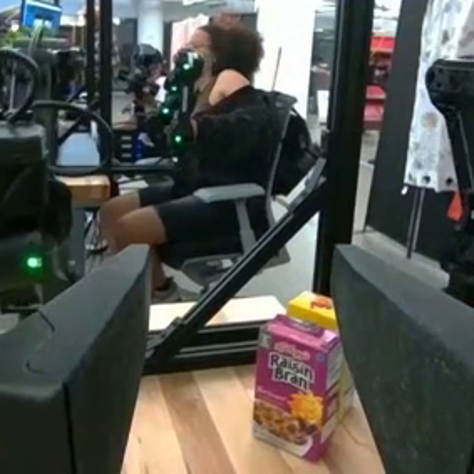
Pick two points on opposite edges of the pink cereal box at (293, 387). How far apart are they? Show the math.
Physical span: about 8.3 cm
Edges: (255, 385), (340, 390)
Span in pixels = sqrt((340 - 255)^2 + (390 - 385)^2) = 85 px
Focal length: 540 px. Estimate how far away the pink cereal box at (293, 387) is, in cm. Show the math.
Depth = focal length * physical span / span in pixels = 540 * 8.3 / 85 = 52.7 cm
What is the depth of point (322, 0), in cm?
483.3
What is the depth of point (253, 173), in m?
2.07
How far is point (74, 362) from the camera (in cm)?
6.1
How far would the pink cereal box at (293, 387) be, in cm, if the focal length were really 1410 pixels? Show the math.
Depth = focal length * physical span / span in pixels = 1410 * 8.3 / 85 = 137.7 cm
